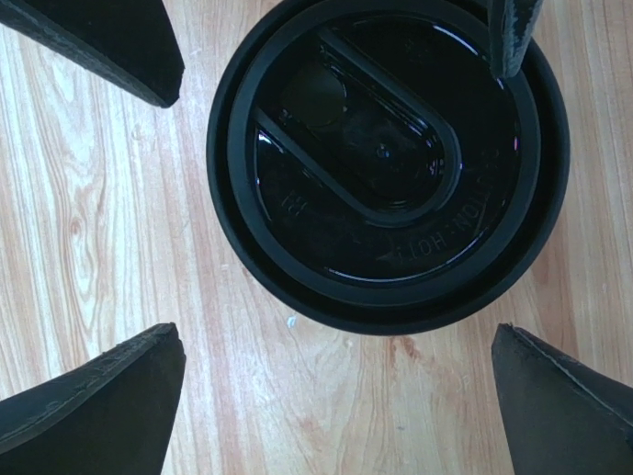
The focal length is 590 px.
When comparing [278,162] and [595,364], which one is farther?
[595,364]

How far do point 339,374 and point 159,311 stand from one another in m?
0.081

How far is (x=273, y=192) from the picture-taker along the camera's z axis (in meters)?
0.138

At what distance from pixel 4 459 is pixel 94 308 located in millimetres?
194

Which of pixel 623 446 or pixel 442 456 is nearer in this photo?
pixel 623 446

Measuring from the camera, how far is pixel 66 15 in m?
0.100

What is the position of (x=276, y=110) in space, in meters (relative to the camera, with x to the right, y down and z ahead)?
(-0.009, -0.029, 0.138)

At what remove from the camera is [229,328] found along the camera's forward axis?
0.815ft

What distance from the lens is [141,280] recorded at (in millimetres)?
253

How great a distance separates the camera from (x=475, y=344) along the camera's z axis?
9.26 inches

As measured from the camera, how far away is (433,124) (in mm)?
130

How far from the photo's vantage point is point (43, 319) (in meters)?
0.259

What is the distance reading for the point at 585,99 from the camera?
0.748 feet

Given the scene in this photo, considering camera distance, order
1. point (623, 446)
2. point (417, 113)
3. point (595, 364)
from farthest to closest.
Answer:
point (595, 364)
point (417, 113)
point (623, 446)

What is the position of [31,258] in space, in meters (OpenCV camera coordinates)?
(-0.122, 0.009, 0.259)

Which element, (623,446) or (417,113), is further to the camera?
(417,113)

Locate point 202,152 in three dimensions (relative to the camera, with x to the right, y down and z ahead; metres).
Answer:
(-0.046, -0.034, 0.248)

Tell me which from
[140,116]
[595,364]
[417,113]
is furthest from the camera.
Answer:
[140,116]

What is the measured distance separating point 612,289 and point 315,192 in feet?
0.498

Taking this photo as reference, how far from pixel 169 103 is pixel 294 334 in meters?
0.134

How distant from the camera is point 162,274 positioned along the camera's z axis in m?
0.252

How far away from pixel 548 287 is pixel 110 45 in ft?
0.606

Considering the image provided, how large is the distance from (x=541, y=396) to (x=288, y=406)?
151 mm
